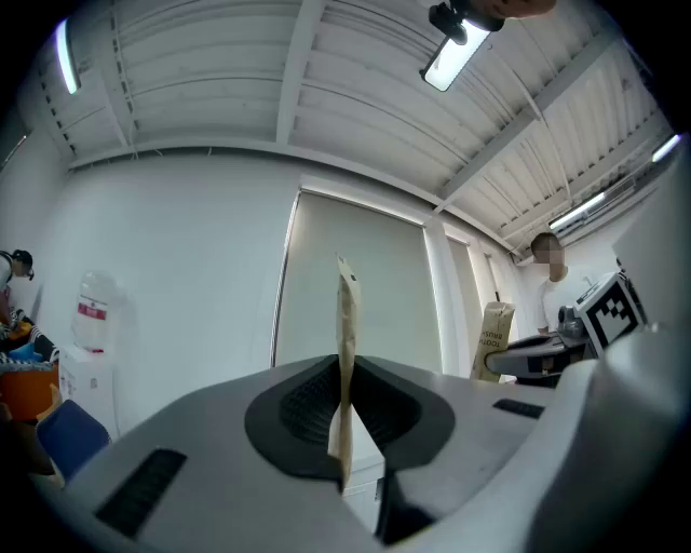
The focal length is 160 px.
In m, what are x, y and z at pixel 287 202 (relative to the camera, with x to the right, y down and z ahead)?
(-0.471, -0.598, 1.208)

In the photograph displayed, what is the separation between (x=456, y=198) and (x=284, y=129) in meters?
1.980

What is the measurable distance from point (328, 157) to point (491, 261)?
9.680 ft

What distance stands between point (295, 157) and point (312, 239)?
955mm

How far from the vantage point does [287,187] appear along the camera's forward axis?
49.66 inches

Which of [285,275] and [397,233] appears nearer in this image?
[285,275]

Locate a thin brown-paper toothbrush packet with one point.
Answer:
(347, 324)

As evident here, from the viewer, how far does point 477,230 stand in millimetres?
2196

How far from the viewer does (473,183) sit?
56.71 inches

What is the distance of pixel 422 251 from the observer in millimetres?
1779

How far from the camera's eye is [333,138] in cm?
130.2

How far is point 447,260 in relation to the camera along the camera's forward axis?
5.411ft

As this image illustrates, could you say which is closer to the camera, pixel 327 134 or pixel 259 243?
pixel 259 243

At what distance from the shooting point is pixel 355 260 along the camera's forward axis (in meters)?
1.422

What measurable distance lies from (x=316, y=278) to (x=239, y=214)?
0.768 metres

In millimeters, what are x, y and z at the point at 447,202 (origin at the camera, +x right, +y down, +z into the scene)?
(1245, -911, 1715)

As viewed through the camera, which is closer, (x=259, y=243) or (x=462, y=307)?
(x=259, y=243)

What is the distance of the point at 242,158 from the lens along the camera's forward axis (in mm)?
1226
